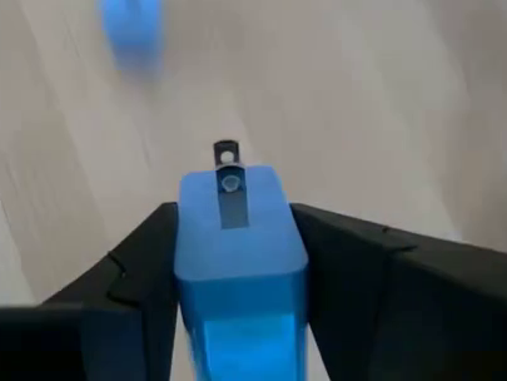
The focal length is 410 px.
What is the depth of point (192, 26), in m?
0.240
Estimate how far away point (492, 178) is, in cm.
24.4
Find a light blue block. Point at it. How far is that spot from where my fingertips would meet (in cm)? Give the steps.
Where the fingertips would meet: pixel (240, 223), depth ≈ 10.9 cm
Light blue block: pixel (242, 263), depth ≈ 7.9 cm
Forward = object depth − fingertip depth = 7.9 − 10.9 = -3.0 cm
Right of the fingertips ≈ -0.3 cm
Down from the fingertips ≈ 0.3 cm
Distance = √(forward² + right² + down²) = √((-3.0)² + (-0.3)² + 0.3²) = 3.0 cm
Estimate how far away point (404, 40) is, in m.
0.251
